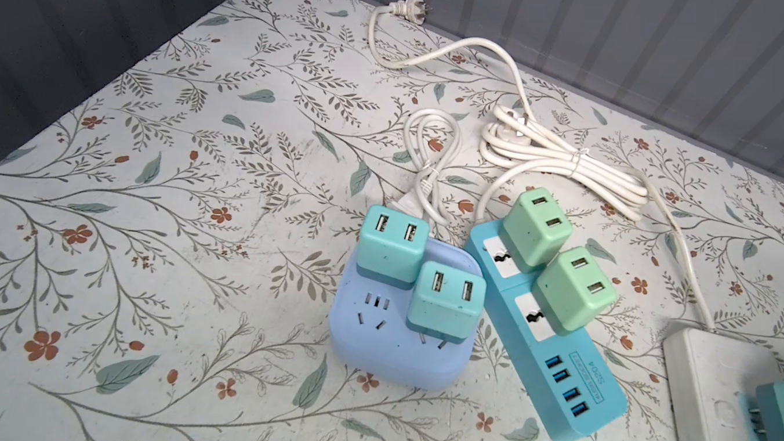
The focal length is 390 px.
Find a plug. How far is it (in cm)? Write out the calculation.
Pixel: (391, 234)
Edge pixels: (380, 280), (401, 212)
Apparent size = √((401 − 380)² + (280 − 212)²) = 71 px
True size ≈ 4.6 cm
Depth = focal length × true size / apparent size = 390 × 4.6 / 71 = 25.3 cm
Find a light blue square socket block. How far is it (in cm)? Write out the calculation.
Pixel: (449, 292)
Edge pixels: (412, 292), (481, 313)
Apparent size = √((481 − 412)² + (313 − 292)²) = 72 px
True size ≈ 4.0 cm
Depth = focal length × true size / apparent size = 390 × 4.0 / 72 = 21.7 cm
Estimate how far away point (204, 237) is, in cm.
29.2
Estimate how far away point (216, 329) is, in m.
0.26
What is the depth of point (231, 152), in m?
0.34
